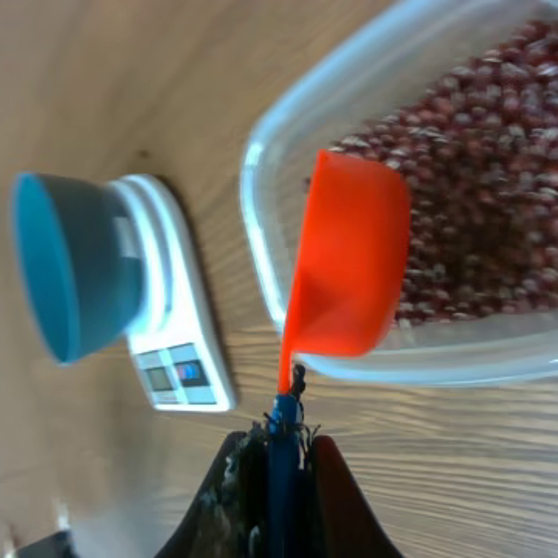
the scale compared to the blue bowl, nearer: the blue bowl
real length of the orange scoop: 5.8 cm
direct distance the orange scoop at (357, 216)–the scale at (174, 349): 33.8 cm
